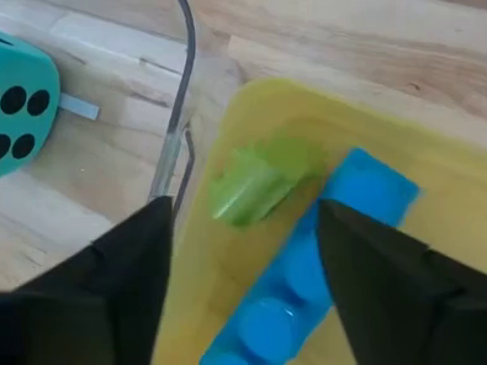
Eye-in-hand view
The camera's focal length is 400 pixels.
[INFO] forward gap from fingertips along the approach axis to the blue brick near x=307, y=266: 1.3 inches
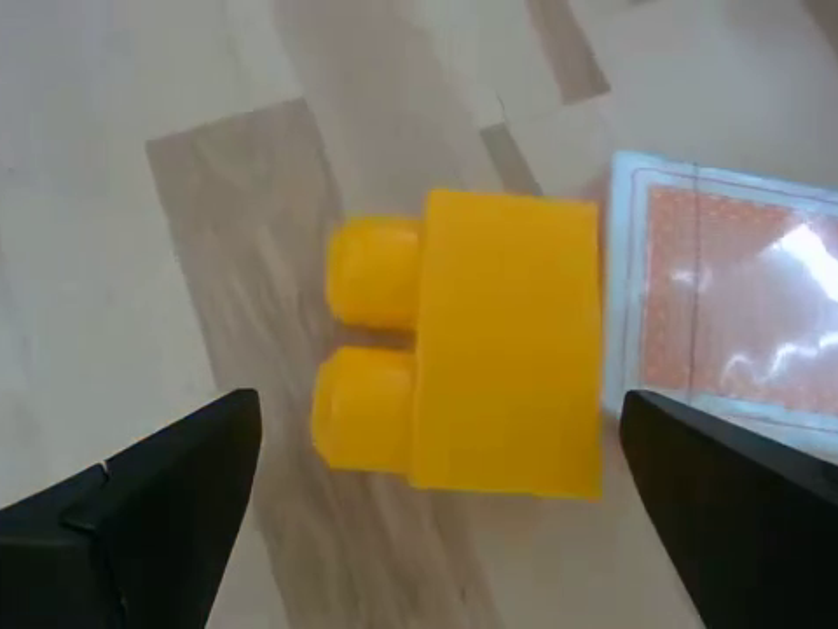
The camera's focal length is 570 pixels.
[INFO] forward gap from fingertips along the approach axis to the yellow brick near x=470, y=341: 0.6 inches
